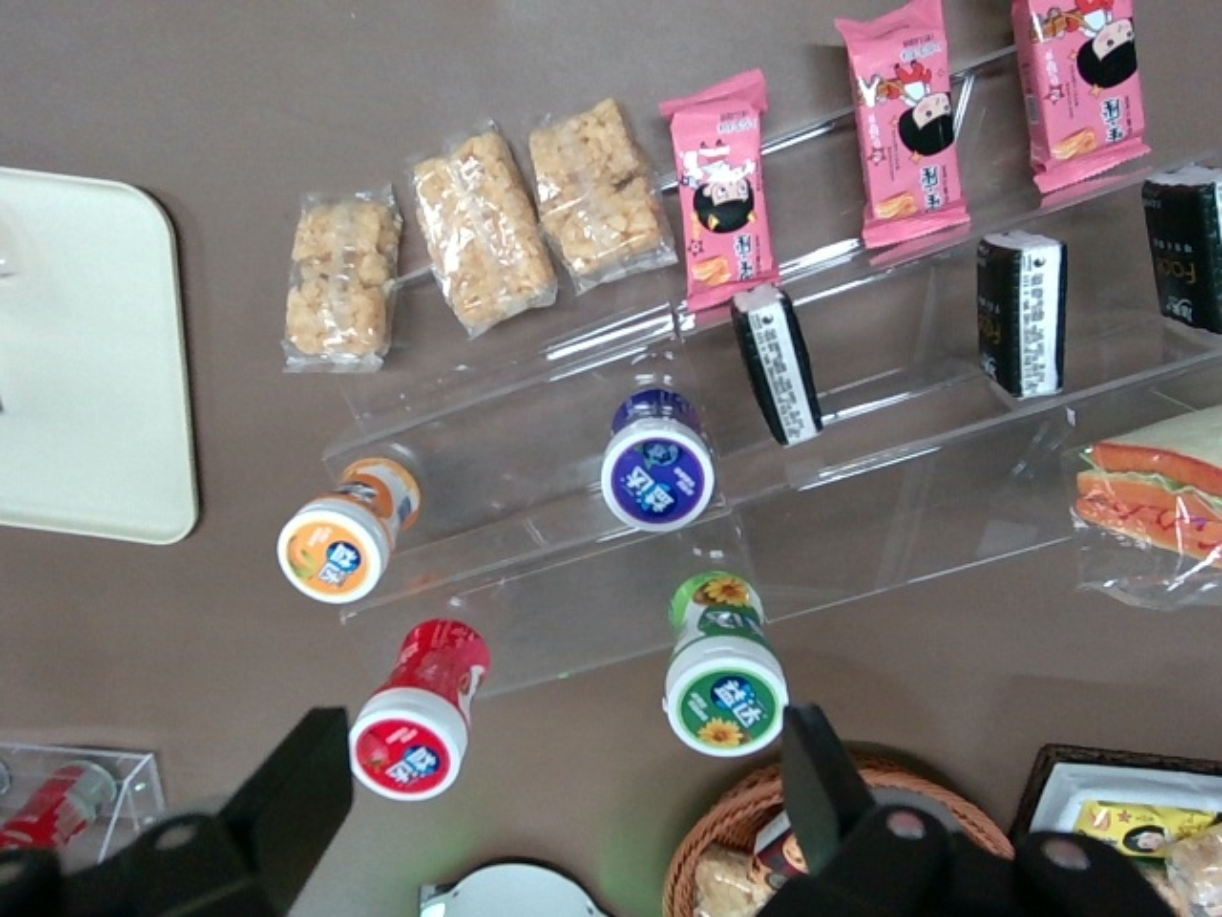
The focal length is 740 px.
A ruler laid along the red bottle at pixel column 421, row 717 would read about 9.2 cm.
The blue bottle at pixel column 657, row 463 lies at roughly 35.4 cm from the camera.
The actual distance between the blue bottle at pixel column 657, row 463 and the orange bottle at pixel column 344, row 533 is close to 16.4 cm.
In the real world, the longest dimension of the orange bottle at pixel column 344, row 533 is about 9.5 cm.
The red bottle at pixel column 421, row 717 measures 4.9 cm across.
